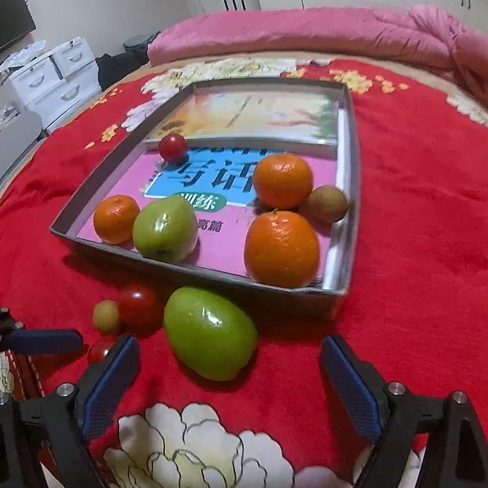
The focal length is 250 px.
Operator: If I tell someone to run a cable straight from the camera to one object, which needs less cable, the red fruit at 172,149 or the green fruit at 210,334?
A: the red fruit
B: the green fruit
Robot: B
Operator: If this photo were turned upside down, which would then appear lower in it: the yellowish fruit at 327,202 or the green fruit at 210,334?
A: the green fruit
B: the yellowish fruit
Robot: B
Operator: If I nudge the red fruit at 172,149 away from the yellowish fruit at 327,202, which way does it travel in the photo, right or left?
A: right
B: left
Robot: B
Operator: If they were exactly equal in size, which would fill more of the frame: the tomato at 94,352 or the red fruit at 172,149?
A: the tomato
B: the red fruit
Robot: A
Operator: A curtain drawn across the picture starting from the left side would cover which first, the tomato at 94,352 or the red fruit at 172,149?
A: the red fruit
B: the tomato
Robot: B
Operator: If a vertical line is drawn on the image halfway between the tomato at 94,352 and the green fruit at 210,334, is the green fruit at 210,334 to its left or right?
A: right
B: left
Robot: A
